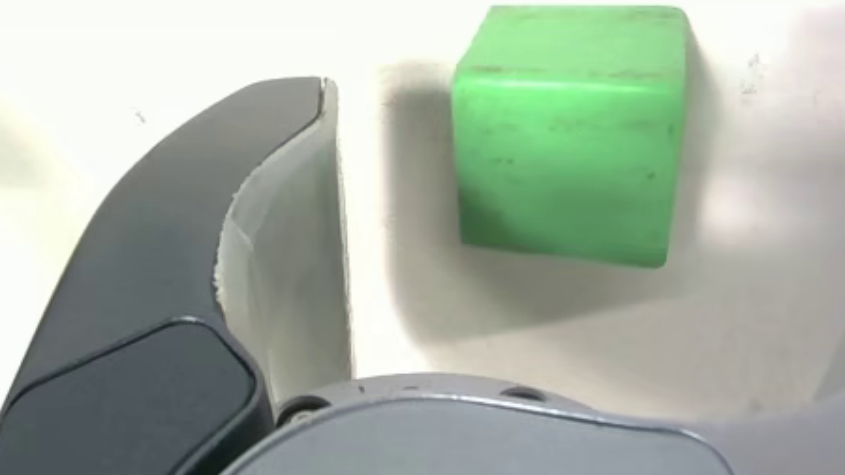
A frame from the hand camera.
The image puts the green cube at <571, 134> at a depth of 0.128 meters.
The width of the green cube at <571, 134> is 0.039 meters.
